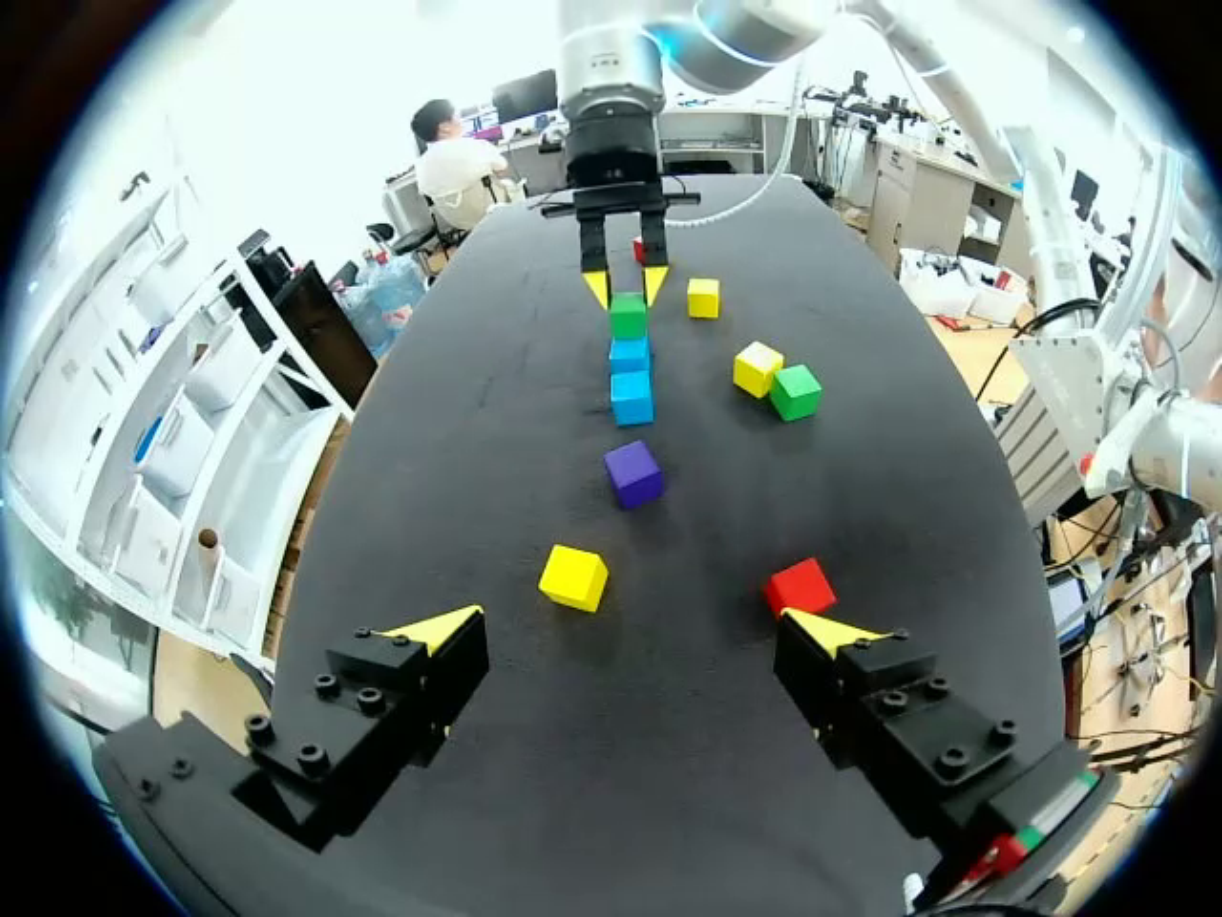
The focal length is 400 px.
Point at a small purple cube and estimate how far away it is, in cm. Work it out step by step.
Position in the image: (634, 472)
Edge pixels: (624, 445), (646, 500)
Size in pixels = √((646 - 624)² + (500 - 445)²) = 59 px
Physical size ≈ 4.0 cm
Distance = focal length · physical size / size in pixels = 400 · 4.0 / 59 = 27.1 cm
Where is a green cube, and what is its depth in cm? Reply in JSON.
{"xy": [795, 392], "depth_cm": 28.5}
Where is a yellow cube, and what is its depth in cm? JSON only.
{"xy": [575, 574], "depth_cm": 23.1}
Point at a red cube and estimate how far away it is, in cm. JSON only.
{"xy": [799, 587], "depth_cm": 20.8}
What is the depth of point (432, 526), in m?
0.297
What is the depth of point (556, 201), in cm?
68.2
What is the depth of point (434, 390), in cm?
39.1
